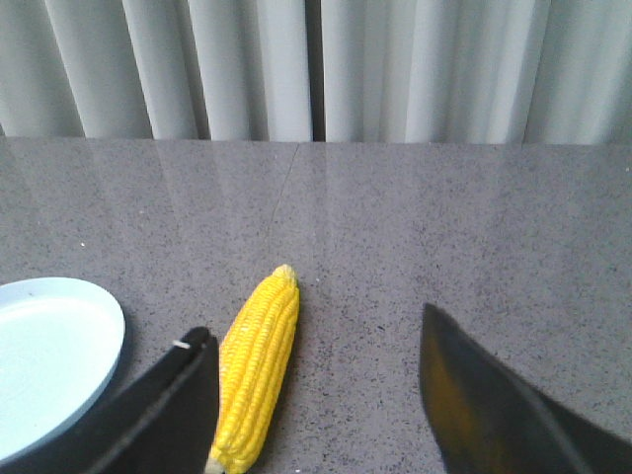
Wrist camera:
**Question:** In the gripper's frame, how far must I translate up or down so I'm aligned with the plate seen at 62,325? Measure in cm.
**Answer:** 15 centimetres down

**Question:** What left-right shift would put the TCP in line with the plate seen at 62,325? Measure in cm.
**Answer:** 21 centimetres left

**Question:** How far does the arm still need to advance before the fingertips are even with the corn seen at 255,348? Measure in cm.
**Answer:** 18 centimetres

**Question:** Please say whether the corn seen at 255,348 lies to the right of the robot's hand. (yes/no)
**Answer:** no

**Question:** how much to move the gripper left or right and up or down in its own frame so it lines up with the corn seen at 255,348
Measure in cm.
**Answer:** 4 centimetres left / 12 centimetres down

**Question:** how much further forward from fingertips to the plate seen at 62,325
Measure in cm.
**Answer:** 26 centimetres

